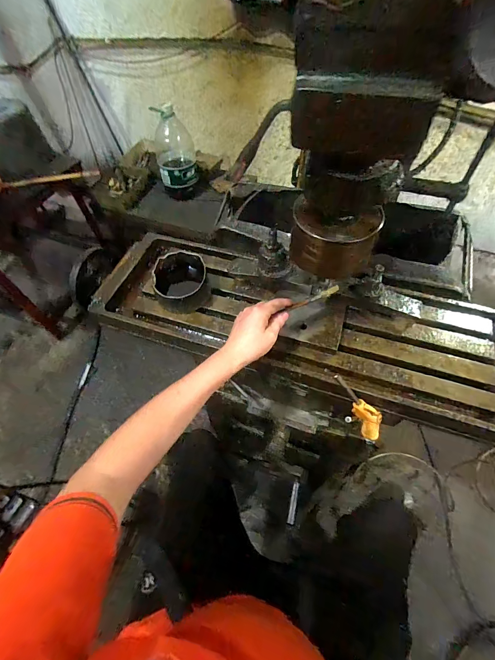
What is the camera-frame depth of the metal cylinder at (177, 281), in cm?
58.9
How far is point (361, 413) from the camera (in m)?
0.495
